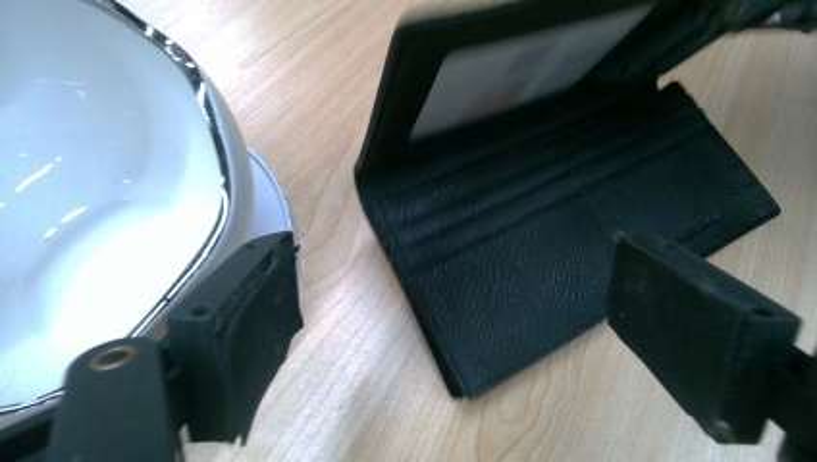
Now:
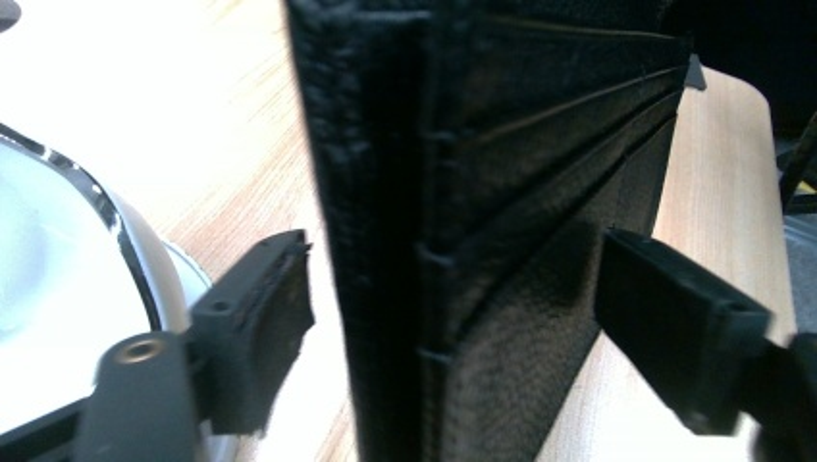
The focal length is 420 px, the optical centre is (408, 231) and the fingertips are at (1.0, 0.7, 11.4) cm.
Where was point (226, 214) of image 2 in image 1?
[294, 131]
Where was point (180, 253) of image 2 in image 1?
[256, 158]
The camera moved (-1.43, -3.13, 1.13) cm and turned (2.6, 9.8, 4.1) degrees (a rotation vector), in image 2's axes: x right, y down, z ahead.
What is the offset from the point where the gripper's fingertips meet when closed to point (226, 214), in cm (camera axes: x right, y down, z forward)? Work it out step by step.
Same point in image 1: (294, 131)
Lens distortion: small
Corrected for the turn = (294, 131) rotated by (-2.6, -9.8, -4.1) degrees = (207, 157)
Parallax in y = 157 - 214 = -57 px
Pixels from centre = 157 - 231 = -74 px
Depth = (focal length * move down - pixels from centre * move ahead) / parallax = (420 * (-3.13) - (-74) * 1.13) / (-57) = (-1314.6 - (-83.62)) / (-57) = -1230.98 / (-57) = 21.6 cm
Right of the camera = (x - centre x) * depth / focal length = (226 - 408) * 21.6 / 420 = -9.4 cm
Down from the camera = (y - centre y) * depth / focal length = (214 - 231) * 21.6 / 420 = -0.9 cm
Offset = (right, down, depth) - fingertips = (-9.4, -0.9, 21.6) - (1.0, 0.7, 11.4) = (-10.4, -1.6, 10.2) cm
Between the fingers? no
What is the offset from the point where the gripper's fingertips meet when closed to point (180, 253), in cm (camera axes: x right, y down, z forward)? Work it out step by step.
Same point in image 1: (256, 158)
Lens distortion: small
Corrected for the turn = (256, 158) rotated by (-2.6, -9.8, -4.1) degrees = (165, 187)
Parallax in y = 187 - 253 = -66 px
Pixels from centre = 187 - 231 = -44 px
Depth = (focal length * move down - pixels from centre * move ahead) / parallax = (420 * (-3.13) - (-44) * 1.13) / (-66) = (-1314.6 - (-49.72)) / (-66) = -1264.88 / (-66) = 19.2 cm
Right of the camera = (x - centre x) * depth / focal length = (180 - 408) * 19.2 / 420 = -10.4 cm
Down from the camera = (y - centre y) * depth / focal length = (253 - 231) * 19.2 / 420 = 1.0 cm
Offset = (right, down, depth) - fingertips = (-10.4, 1.0, 19.2) - (1.0, 0.7, 11.4) = (-11.4, 0.3, 7.8) cm
Between the fingers? no
